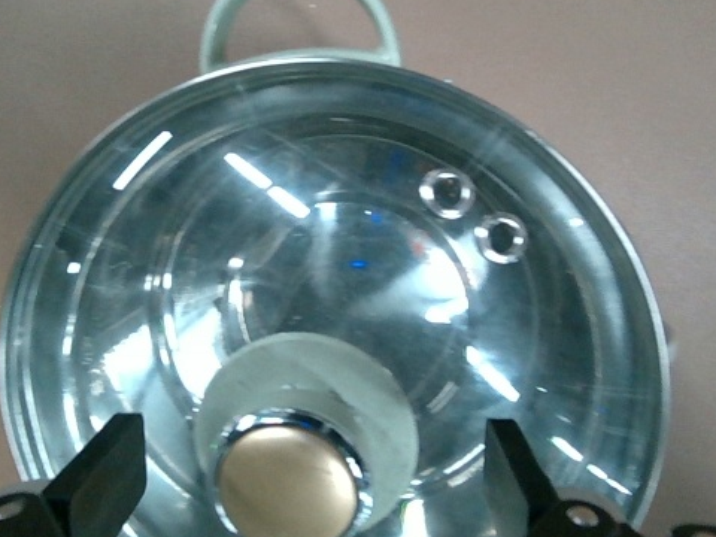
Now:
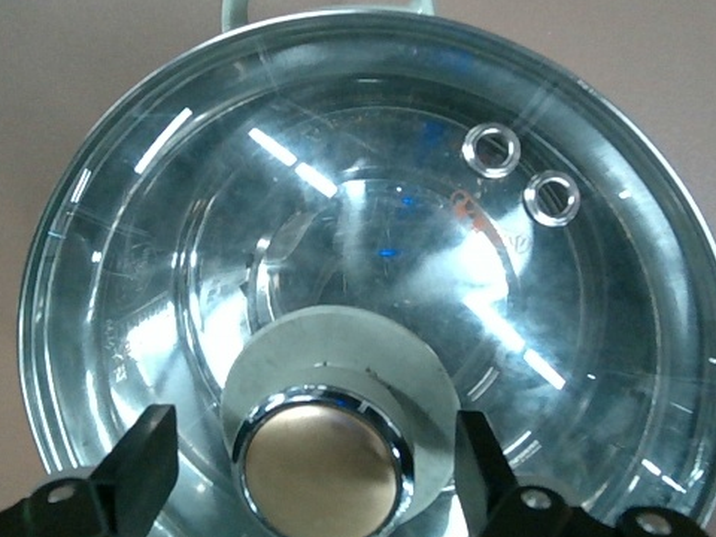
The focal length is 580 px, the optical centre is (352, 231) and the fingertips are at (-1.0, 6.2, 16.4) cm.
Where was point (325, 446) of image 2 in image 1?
[292, 465]
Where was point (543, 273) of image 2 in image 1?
[492, 305]
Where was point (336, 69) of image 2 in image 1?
[309, 108]
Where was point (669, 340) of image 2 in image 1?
[607, 364]
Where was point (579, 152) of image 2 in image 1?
[528, 191]
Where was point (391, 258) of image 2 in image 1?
[358, 277]
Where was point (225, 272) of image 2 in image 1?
[199, 288]
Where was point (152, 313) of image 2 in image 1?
[129, 330]
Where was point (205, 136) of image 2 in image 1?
[184, 163]
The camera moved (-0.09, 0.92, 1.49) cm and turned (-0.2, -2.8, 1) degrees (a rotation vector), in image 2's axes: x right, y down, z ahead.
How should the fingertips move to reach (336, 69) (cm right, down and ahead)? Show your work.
Match in image 1: (309, 108)
Lens distortion: small
With the camera's turn undone = (309, 108) rotated by (0.2, 2.8, -1) degrees = (335, 107)
Shift in y = 107 - 69 = 38 px
Pixels from centre = 107 - 231 = -124 px
Depth = (focal length * move down - pixels from centre * move ahead) / shift = (580 * 0.92 - (-124) * 1.49) / 38 = (533.6 - (-184.76)) / 38 = 718.36 / 38 = 18.9 cm
Right of the camera = (x - centre x) * depth / focal length = (336 - 352) * 18.9 / 580 = -0.5 cm
Down from the camera = (y - centre y) * depth / focal length = (69 - 231) * 18.9 / 580 = -5.3 cm
Offset = (right, down, depth) - fingertips = (-0.5, -5.3, 18.9) - (-1.0, 6.2, 16.4) = (0.5, -11.5, 2.5) cm
Between the fingers? no
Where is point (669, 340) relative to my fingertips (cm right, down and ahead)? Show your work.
Match in image 1: (607, 364)
Lens distortion: small
With the camera's turn undone = (607, 364) rotated by (0.2, 2.8, -1) degrees = (644, 360)
Shift in x = 644 - 669 = -25 px
Pixels from centre = 644 - 352 = 292 px
Depth = (focal length * move right - pixels from centre * move ahead) / shift = (580 * (-0.09) - 292 * 1.49) / (-25) = (-52.2 - 435.08) / (-25) = -487.28 / (-25) = 19.5 cm
Right of the camera = (x - centre x) * depth / focal length = (669 - 352) * 19.5 / 580 = 10.7 cm
Down from the camera = (y - centre y) * depth / focal length = (340 - 231) * 19.5 / 580 = 3.7 cm
Offset = (right, down, depth) - fingertips = (10.7, 3.7, 19.5) - (-1.0, 6.2, 16.4) = (11.7, -2.5, 3.1) cm
Between the fingers? no
